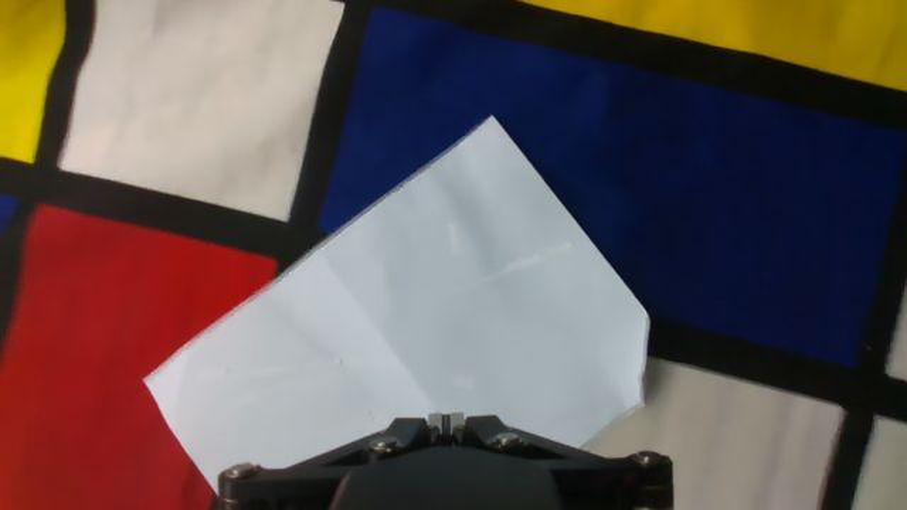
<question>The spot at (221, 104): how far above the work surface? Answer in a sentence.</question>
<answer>It's 0.0 cm up.</answer>
